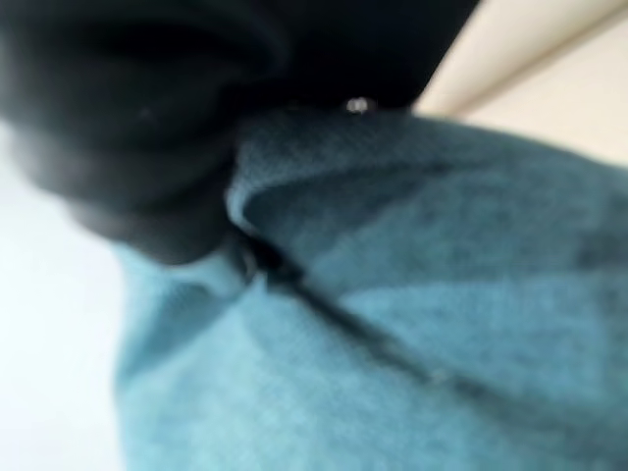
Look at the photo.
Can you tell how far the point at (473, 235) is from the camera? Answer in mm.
79 millimetres.

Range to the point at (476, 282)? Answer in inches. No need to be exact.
3 inches.

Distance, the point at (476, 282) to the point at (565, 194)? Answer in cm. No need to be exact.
3 centimetres.

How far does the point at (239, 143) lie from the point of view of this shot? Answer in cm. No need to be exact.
8 centimetres.

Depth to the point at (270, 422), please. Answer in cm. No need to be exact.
9 centimetres.

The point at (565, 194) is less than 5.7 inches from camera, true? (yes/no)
Yes.

